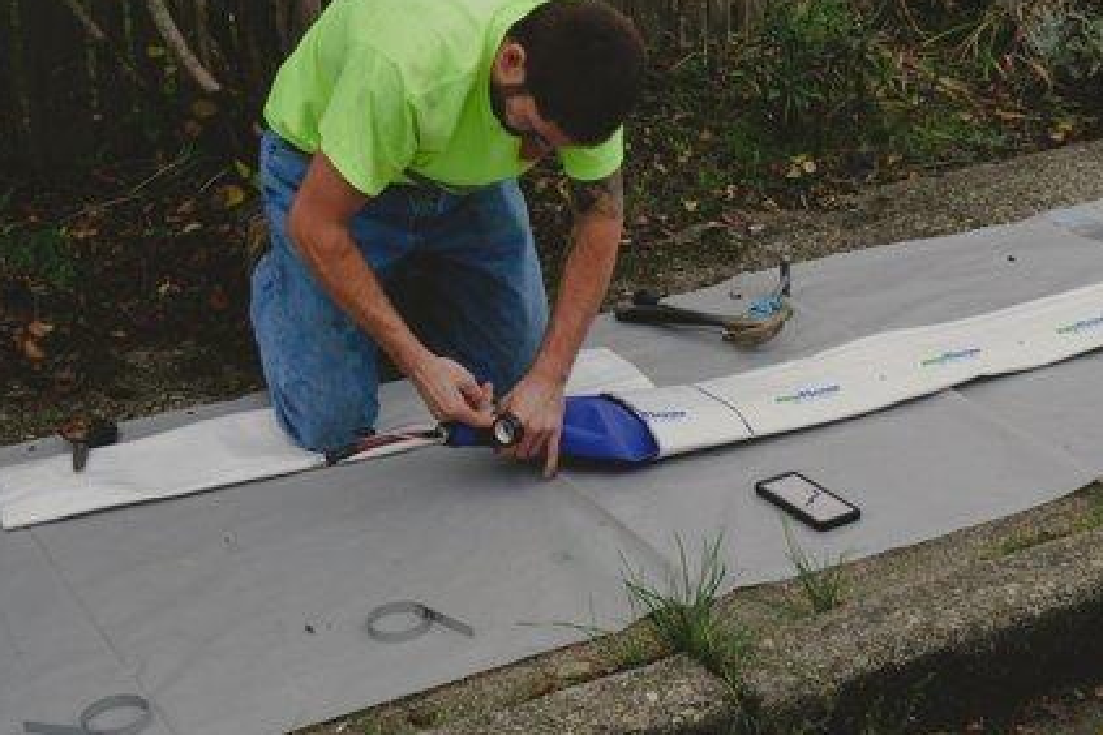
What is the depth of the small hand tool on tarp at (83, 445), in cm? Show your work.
Edge pixels: (70, 462), (118, 424)
True size ≈ 14.9 cm
Size in pixels = √((118 − 70)² + (462 − 424)²) = 61 px
Focal length ≈ 1880 px
Distance from the camera = focal length × true size / size in pixels = 1880 × 14.9 / 61 = 459.2 cm
